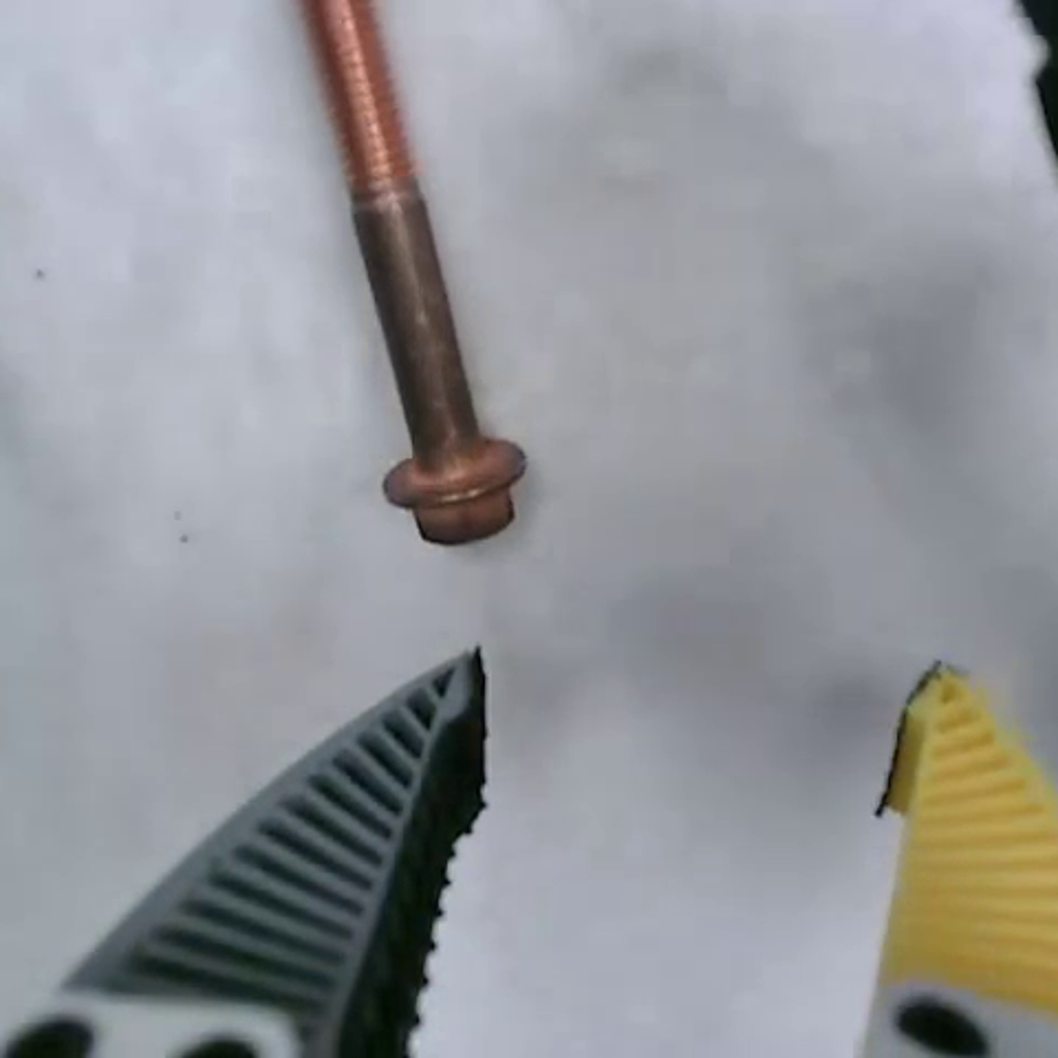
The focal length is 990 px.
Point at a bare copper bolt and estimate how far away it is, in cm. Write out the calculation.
Location: (457, 479)
Opposite edges: (384, 52), (465, 542)
Apparent size = sqrt((465 - 384)**2 + (542 - 52)**2) = 497 px
True size ~ 6.3 cm
Distance = focal length * true size / apparent size = 990 * 6.3 / 497 = 12.5 cm
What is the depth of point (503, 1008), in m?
0.220
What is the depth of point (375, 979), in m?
0.083
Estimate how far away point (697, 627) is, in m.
0.170
